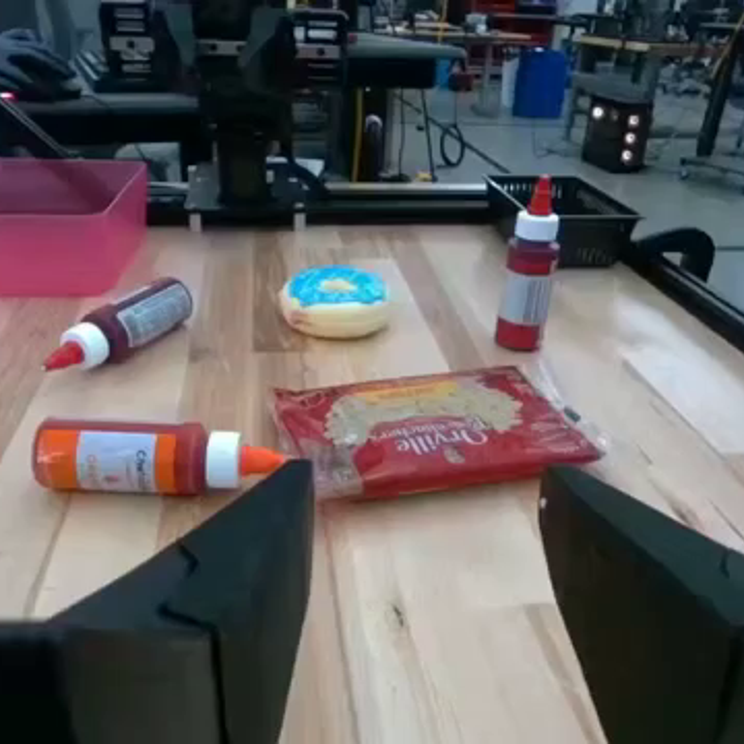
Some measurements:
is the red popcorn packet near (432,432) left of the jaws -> no
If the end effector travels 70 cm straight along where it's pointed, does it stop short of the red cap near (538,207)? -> no
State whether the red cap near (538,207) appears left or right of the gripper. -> right
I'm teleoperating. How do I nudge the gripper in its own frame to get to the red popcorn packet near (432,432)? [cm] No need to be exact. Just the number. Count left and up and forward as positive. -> [-2, -10, 23]
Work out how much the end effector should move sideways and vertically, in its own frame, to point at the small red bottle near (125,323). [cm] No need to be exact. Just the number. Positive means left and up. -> [17, -7]
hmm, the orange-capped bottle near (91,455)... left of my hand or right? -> left
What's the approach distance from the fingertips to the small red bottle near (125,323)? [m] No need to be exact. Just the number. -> 0.32
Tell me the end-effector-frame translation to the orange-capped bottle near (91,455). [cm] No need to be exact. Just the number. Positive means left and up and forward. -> [14, -9, 18]
